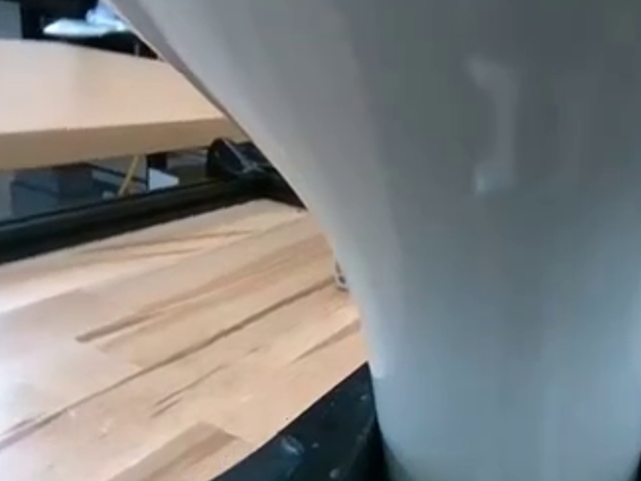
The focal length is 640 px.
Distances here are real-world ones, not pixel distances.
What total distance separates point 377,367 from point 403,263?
18mm

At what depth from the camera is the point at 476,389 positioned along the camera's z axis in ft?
0.21

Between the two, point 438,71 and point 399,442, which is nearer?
point 438,71

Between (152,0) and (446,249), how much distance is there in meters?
0.03

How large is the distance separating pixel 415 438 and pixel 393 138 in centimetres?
3.6

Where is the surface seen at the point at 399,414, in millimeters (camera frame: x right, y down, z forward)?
(9, 20, 72)

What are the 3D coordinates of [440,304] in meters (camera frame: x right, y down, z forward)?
(0.012, 0.006, 0.061)

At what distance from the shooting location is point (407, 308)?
64 millimetres

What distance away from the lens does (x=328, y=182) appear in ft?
0.20

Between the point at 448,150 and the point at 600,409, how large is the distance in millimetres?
33

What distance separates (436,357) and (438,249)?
1.3cm

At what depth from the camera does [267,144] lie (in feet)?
0.21

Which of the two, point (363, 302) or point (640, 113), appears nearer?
point (640, 113)

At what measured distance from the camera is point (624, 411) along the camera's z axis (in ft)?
0.21

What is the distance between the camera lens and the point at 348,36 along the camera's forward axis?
5.0cm

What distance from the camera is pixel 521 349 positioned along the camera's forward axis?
0.197 ft

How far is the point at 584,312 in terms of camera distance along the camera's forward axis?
5.8 centimetres

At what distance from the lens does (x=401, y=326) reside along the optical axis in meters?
0.07

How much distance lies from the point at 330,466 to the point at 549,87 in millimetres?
44

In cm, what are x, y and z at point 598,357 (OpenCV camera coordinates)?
(2.8, 1.2, 6.1)

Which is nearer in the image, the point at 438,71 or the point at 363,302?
the point at 438,71
